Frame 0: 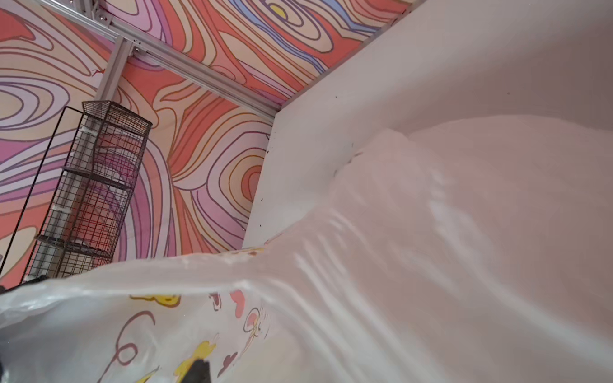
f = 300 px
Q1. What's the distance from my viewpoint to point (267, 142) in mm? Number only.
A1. 815

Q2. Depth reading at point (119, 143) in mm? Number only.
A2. 622

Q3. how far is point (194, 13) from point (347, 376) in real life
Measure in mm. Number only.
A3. 647

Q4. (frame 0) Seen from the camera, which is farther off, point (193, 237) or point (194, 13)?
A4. point (193, 237)

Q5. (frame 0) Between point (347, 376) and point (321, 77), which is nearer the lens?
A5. point (347, 376)

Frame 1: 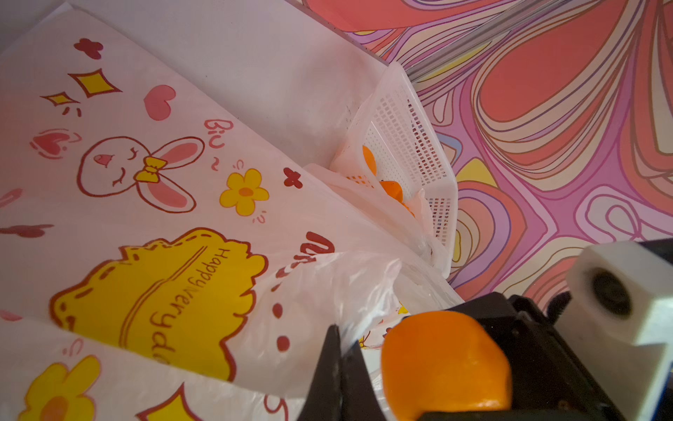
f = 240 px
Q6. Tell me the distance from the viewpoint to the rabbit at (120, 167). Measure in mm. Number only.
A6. 172

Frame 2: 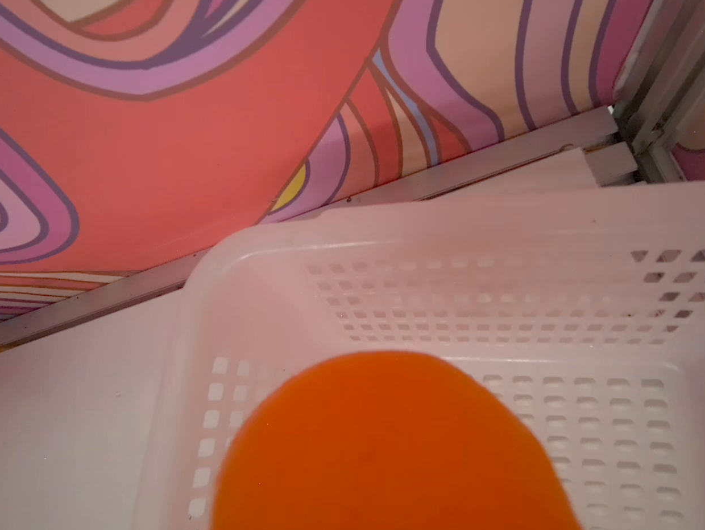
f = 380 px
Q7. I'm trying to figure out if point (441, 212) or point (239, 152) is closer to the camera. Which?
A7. point (441, 212)

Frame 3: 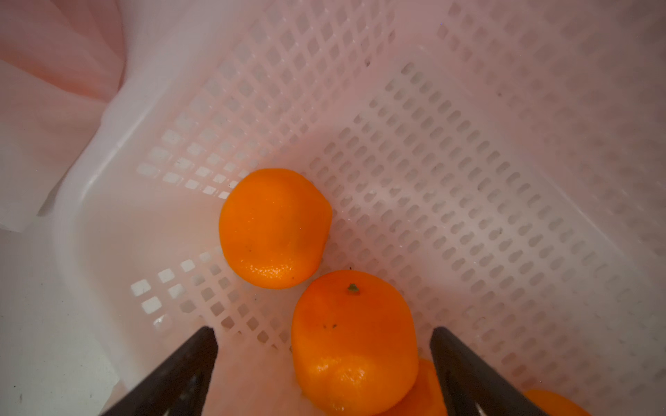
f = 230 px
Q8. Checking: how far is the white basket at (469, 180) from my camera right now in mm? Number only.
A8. 170

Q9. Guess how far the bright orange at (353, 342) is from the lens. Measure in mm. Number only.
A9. 116

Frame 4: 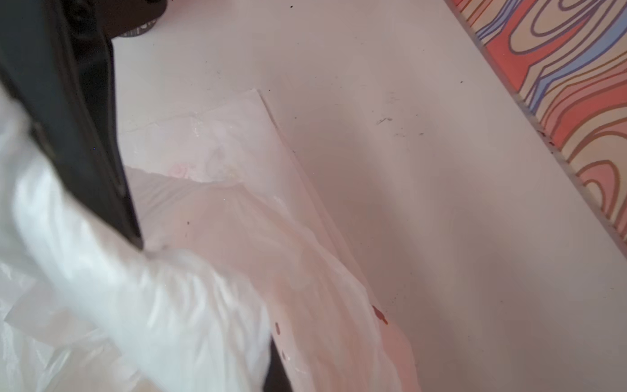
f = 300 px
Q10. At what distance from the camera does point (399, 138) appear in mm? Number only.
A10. 423

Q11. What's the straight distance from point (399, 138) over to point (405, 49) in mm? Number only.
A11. 162

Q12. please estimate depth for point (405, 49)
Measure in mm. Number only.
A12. 495

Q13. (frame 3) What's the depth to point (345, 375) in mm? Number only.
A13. 116

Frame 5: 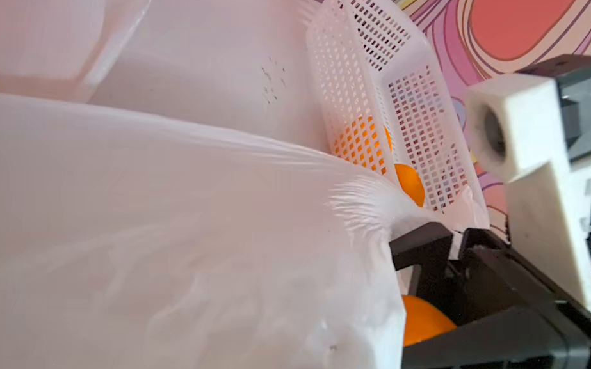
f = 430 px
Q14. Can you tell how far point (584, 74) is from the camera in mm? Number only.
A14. 126

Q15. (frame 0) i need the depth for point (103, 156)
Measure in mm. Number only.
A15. 599

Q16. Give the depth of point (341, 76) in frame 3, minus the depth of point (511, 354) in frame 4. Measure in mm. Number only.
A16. -185

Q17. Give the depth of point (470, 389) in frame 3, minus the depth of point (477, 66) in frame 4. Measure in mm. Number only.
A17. -440

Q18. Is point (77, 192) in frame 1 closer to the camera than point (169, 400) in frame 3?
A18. No

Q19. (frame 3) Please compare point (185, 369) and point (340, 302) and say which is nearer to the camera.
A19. point (185, 369)

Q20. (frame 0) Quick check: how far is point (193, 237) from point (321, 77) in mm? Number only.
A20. 445

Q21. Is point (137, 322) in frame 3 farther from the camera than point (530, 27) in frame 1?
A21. No

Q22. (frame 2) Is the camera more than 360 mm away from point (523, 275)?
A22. No

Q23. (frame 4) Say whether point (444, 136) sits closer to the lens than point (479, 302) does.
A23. No

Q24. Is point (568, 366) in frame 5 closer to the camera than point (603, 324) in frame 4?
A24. Yes

